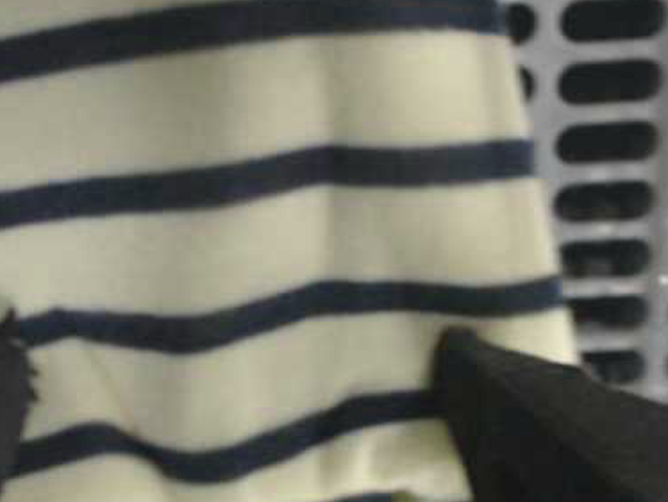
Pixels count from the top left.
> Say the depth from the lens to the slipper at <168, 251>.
The slipper at <168, 251> sits about 6 inches away.
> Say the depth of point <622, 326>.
Point <622, 326> sits about 12 inches away.
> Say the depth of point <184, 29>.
Point <184, 29> sits about 6 inches away.
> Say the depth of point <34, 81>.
Point <34, 81> sits about 6 inches away.
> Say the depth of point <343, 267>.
Point <343, 267> sits about 6 inches away.
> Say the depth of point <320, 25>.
Point <320, 25> sits about 6 inches away.
